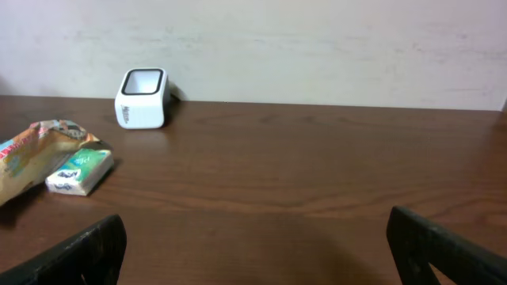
Horizontally, the gripper falls on this side of the green box at <79, 171> in the photo: right
Between the scanner and the bag at <32, 154>, the one farther from the gripper's fingertips is the scanner.
In this shot, the vertical image direction of the green box at <79, 171> with respect to the scanner is down.
